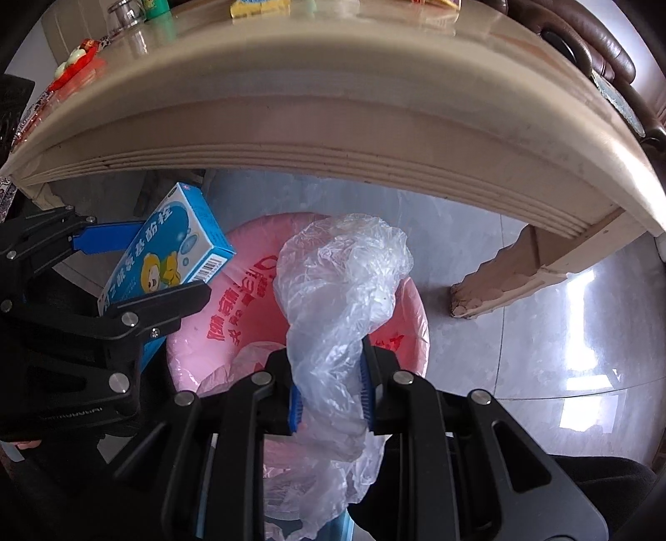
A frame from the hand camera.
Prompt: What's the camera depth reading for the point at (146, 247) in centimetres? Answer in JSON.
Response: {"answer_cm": 11.3}

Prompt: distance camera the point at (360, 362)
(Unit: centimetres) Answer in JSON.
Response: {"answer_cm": 8.8}

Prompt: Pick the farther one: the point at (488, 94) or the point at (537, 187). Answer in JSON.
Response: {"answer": "point at (537, 187)"}

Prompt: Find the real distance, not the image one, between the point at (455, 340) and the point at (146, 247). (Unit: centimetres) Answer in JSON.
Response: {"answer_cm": 52.6}

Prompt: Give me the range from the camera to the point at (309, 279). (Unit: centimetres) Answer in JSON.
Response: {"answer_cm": 11.0}

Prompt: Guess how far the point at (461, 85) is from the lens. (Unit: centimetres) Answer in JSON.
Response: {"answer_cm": 7.9}

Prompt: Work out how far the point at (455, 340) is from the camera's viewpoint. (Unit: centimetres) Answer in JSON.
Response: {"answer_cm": 46.9}

